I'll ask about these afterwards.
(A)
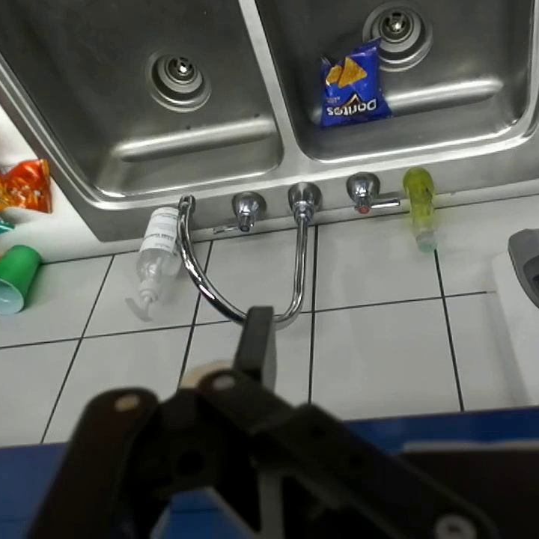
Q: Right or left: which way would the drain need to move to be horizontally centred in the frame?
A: right
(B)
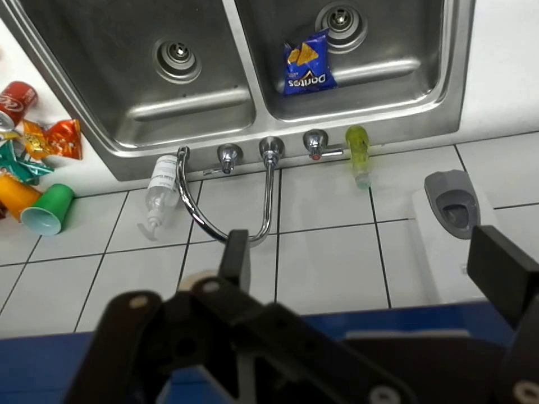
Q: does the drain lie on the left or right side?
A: left
